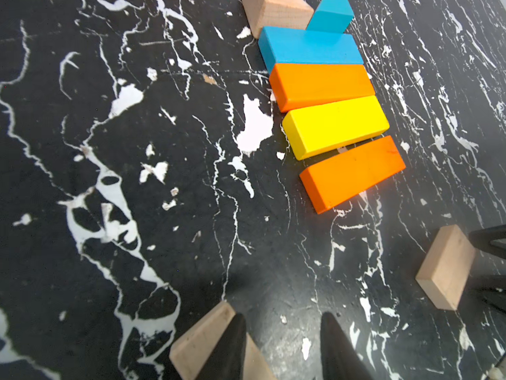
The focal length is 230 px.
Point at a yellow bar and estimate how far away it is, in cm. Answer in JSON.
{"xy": [322, 127], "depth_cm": 16.1}
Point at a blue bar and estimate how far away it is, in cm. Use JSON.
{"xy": [286, 45], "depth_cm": 16.8}
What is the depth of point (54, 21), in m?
0.123
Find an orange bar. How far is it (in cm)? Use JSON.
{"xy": [333, 180], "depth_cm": 15.2}
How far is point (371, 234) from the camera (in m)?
0.171
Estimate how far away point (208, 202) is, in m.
0.130
